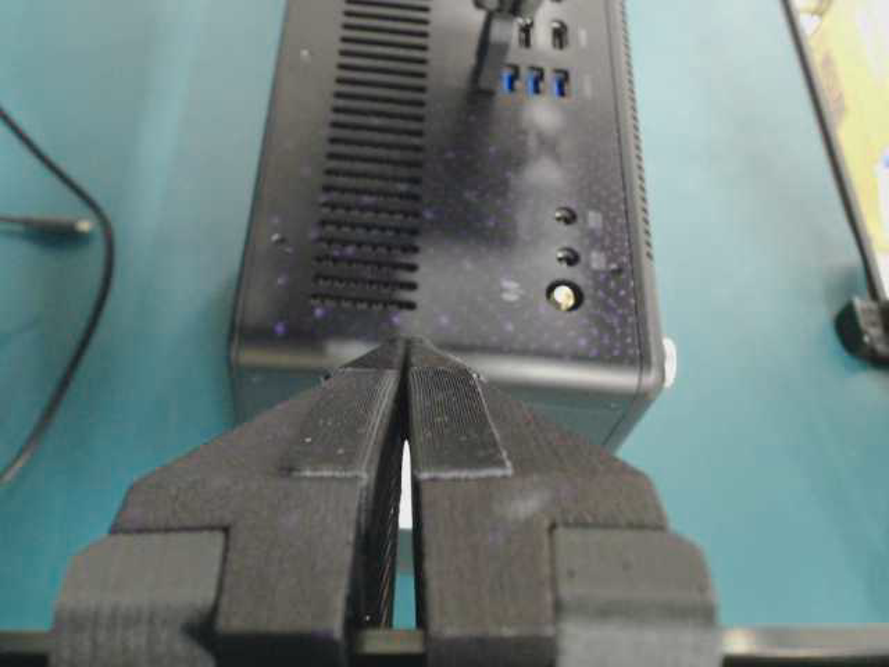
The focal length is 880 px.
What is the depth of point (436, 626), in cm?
7.3
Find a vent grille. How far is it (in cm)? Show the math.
Pixel: (371, 188)
Opposite edges: (327, 150), (422, 157)
Size in pixels = sqrt((422 - 327)**2 + (157 - 150)**2) = 95 px
Actual size ~ 2.8 cm
Distance = focal length * actual size / size in pixels = 880 * 2.8 / 95 = 25.9 cm
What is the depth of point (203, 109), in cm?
52.3
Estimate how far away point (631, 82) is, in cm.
29.4
